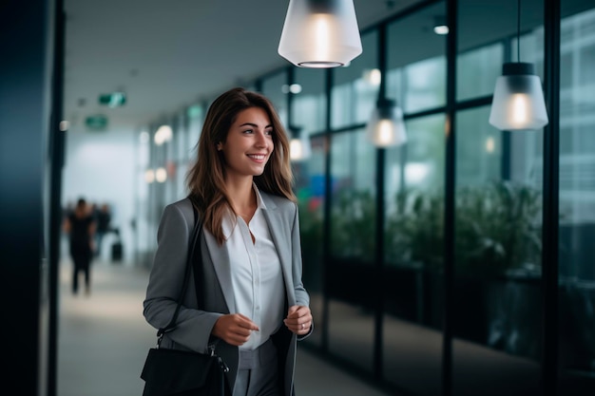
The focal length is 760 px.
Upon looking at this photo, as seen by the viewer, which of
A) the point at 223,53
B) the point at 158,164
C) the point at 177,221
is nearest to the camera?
the point at 177,221

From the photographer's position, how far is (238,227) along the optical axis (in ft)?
7.63

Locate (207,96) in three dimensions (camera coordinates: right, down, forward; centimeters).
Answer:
(-163, -185, 1371)

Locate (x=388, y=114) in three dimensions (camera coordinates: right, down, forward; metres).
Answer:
(0.77, -0.71, 6.38)

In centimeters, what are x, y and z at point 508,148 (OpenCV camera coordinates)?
(143, -34, 514)

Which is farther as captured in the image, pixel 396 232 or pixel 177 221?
pixel 396 232

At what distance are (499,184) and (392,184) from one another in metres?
1.71

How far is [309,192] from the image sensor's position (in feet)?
29.0

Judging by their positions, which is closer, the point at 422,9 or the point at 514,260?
the point at 514,260

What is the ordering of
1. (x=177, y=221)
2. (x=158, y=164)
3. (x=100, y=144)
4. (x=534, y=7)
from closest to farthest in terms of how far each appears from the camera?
(x=177, y=221) < (x=534, y=7) < (x=158, y=164) < (x=100, y=144)

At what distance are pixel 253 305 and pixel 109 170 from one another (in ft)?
78.5

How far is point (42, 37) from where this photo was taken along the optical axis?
2.09 meters

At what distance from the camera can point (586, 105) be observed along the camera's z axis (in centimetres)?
441

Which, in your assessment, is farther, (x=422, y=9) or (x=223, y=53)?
(x=223, y=53)

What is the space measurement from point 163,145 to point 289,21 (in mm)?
16210

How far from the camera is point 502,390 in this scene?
17.0 feet

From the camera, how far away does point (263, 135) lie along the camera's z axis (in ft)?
7.72

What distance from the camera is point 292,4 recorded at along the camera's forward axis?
2.68 meters

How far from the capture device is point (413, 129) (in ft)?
21.4

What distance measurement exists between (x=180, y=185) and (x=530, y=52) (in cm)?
1214

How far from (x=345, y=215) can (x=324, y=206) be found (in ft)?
2.07

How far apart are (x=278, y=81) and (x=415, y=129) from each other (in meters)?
3.83

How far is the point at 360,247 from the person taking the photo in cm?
754
